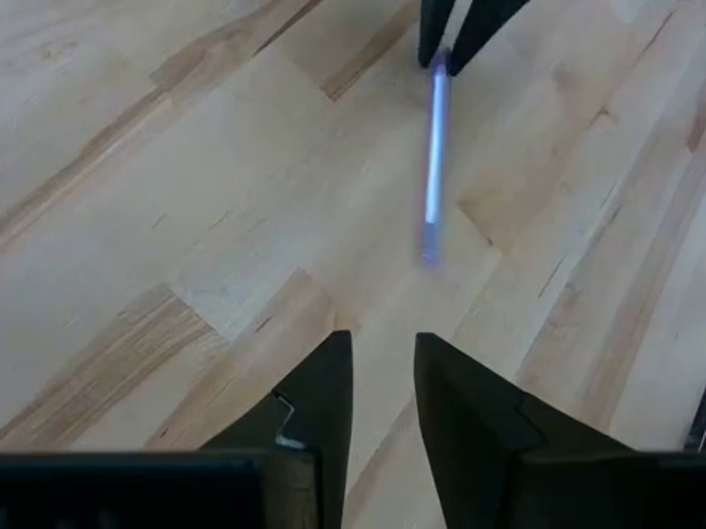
Q1. How far is the spot at pixel (69, 265) from me, looking through this camera?
[A] 9.2 centimetres [B] 18.8 centimetres [C] 13.2 centimetres
A1. [B]

Q2. The spot at pixel (366, 423) to the spot at pixel (69, 265), how far?
[A] 28.1 centimetres [B] 14.9 centimetres
A2. [B]

Q3. what is distance of the spot at pixel (50, 178) to the camera
[A] 10.4 centimetres [B] 3.1 centimetres [C] 19.0 centimetres [D] 5.7 centimetres
A3. [C]

Q4. Which is nearer to us in this shot, the spot at pixel (366, 423) or the spot at pixel (478, 163)?
[A] the spot at pixel (366, 423) [B] the spot at pixel (478, 163)
A4. [A]

Q5. what depth is the spot at pixel (469, 234) at
[A] 27.5 centimetres [B] 13.2 centimetres
A5. [A]

Q6. I'd like the distance from the camera to the spot at pixel (93, 228).
[A] 19.3 centimetres [B] 39.2 centimetres [C] 79.3 centimetres
A6. [A]

